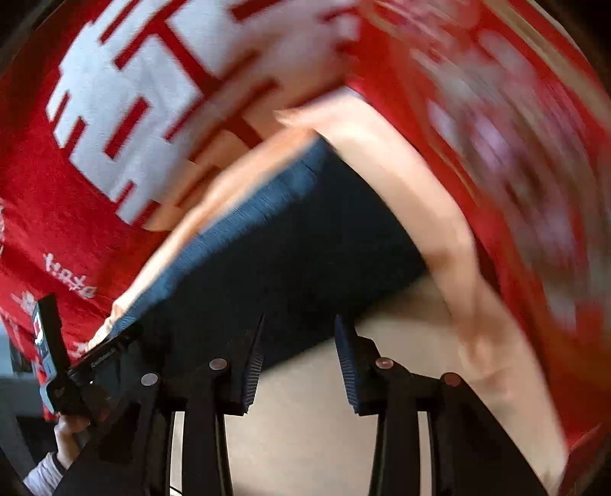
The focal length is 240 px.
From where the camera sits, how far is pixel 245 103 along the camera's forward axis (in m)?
0.184

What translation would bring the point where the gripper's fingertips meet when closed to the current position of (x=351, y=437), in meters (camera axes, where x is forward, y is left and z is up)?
(0.022, -0.038, -0.117)

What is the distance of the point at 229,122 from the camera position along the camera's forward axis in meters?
0.194

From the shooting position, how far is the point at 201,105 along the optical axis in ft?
0.536

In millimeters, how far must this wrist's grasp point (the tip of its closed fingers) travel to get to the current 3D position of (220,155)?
195

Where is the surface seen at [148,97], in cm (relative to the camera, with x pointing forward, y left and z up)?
(13.8, 13.9, 14.0)

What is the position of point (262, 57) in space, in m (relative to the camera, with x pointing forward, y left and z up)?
(0.148, 0.037, 0.172)

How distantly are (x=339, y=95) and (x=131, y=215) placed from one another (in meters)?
0.280

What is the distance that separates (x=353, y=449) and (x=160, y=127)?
0.336m

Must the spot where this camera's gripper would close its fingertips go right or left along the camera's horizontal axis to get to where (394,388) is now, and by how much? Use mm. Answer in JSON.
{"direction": "right", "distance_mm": 26}

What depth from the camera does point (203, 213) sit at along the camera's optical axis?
265 millimetres

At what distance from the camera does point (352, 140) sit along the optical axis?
0.596ft

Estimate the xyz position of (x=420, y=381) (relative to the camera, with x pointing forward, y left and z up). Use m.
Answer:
(0.061, -0.037, -0.041)

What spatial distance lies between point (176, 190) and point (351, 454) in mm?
324

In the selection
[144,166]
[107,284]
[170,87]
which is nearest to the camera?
[170,87]

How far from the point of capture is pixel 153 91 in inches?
5.35

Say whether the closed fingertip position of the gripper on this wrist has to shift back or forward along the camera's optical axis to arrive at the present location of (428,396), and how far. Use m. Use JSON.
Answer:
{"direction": "back", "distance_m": 0.074}

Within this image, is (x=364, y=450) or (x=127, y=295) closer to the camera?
(x=364, y=450)

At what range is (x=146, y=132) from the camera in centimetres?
16.3

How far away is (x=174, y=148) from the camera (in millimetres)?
188

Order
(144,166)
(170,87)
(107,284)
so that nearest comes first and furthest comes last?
1. (170,87)
2. (144,166)
3. (107,284)

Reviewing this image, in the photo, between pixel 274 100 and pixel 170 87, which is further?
pixel 274 100

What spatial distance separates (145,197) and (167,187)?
1.30 inches

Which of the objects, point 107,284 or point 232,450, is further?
point 107,284

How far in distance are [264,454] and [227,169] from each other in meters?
0.321

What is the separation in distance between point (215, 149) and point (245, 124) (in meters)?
0.041

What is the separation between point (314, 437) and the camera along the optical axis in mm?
166
